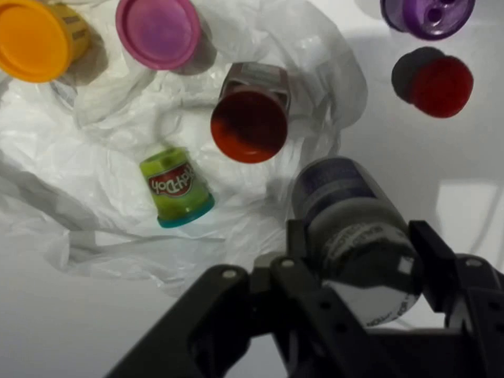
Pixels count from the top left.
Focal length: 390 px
<question>Give your best guess for how wide the red ball is. In inches, please. Format: JSON</question>
<answer>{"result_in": 1.6}</answer>
<question>What's the distance between the red ball at <441, 90> and the yellow-orange-lidded jar at <35, 33> (inches)? Format: JSON</question>
<answer>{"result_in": 10.7}</answer>
